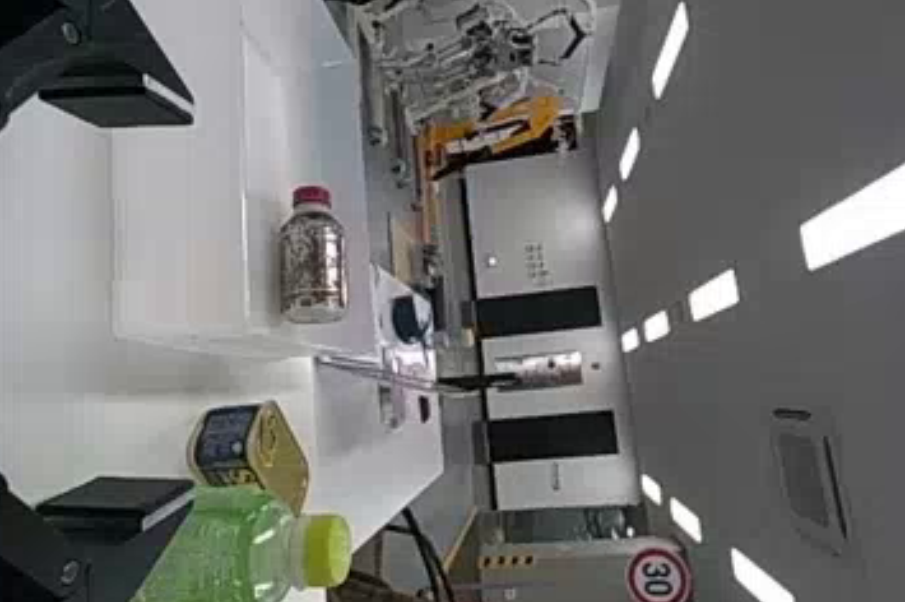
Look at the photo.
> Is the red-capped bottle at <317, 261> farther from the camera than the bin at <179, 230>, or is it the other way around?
As for the red-capped bottle at <317, 261> and the bin at <179, 230>, the farther away is the red-capped bottle.
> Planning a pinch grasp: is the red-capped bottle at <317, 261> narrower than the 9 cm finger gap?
yep
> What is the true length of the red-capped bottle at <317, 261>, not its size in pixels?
From one end to the other, the red-capped bottle at <317, 261> is roughly 13.4 cm.
